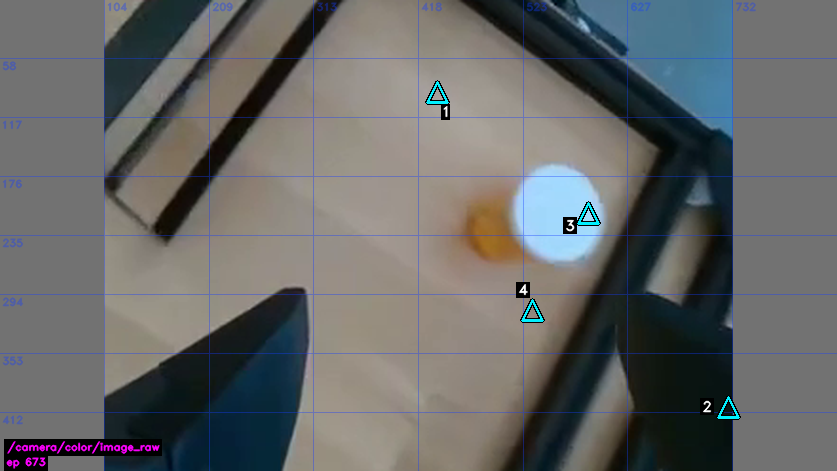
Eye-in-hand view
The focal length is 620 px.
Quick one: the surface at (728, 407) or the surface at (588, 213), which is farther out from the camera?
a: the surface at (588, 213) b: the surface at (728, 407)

a

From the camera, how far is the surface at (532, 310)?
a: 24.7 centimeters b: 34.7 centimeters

b

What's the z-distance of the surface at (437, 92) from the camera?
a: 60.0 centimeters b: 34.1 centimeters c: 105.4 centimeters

b

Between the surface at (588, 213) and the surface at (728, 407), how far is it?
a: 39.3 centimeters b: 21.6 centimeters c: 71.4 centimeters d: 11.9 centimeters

b

